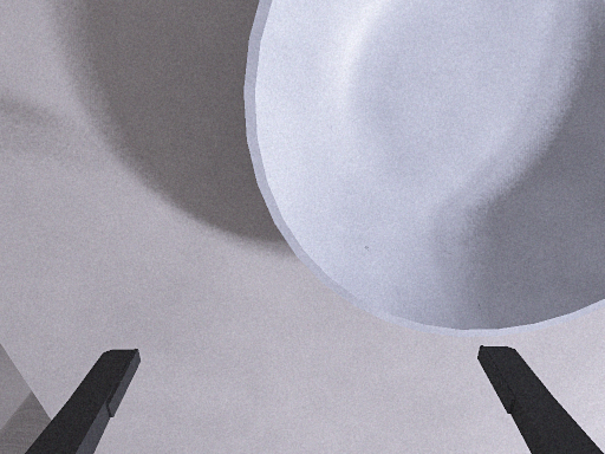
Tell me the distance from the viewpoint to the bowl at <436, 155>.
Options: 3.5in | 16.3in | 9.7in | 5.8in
5.8in
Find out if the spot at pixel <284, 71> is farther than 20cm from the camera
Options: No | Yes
No
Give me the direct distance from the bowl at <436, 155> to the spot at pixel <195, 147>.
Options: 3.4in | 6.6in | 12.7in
3.4in
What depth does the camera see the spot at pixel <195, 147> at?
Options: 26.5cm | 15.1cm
15.1cm
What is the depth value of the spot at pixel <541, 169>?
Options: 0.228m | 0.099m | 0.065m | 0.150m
0.150m
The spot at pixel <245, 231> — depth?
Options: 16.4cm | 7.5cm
16.4cm
